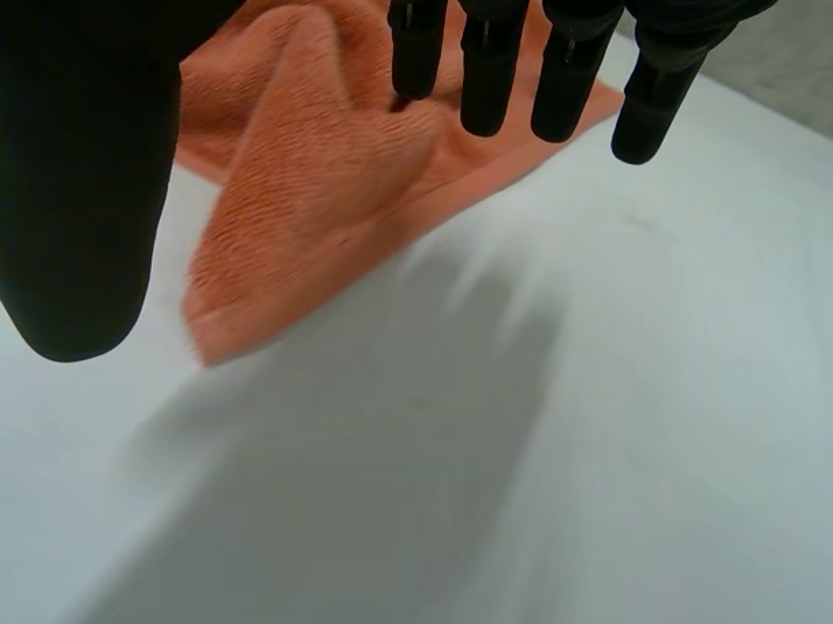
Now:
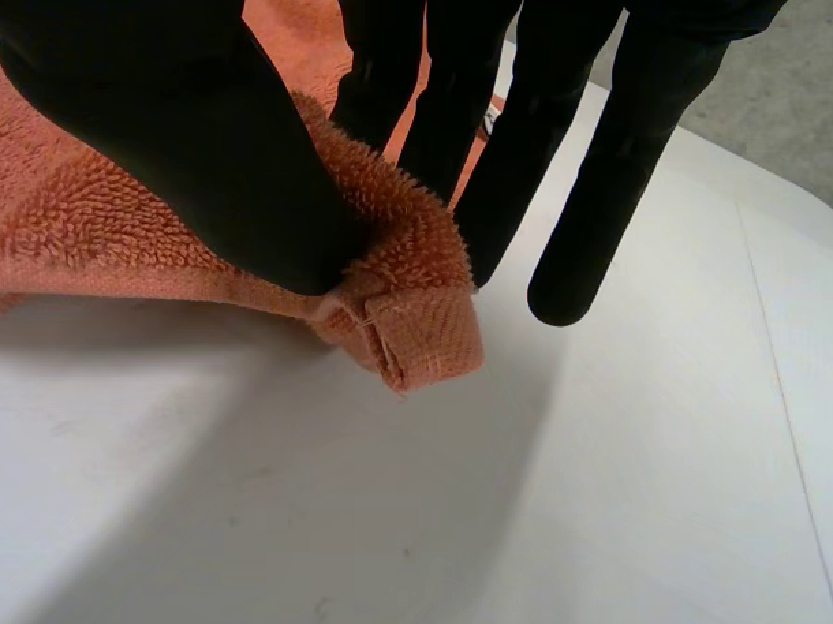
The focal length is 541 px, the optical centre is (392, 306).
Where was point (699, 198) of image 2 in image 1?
[763, 174]
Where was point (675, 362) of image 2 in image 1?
[735, 328]
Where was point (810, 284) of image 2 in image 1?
out of view
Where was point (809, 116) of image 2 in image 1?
out of view
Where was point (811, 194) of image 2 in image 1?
out of view
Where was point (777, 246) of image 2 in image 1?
out of view
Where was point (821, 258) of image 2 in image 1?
out of view
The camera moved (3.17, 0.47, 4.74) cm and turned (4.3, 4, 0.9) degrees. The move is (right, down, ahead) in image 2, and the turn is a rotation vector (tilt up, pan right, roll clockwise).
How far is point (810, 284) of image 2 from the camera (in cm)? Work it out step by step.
In image 1: out of view, so can't triangulate
Estimated depth ~ 35.1 cm
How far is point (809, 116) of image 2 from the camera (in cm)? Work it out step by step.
In image 1: out of view, so can't triangulate
Estimated depth ~ 52.9 cm
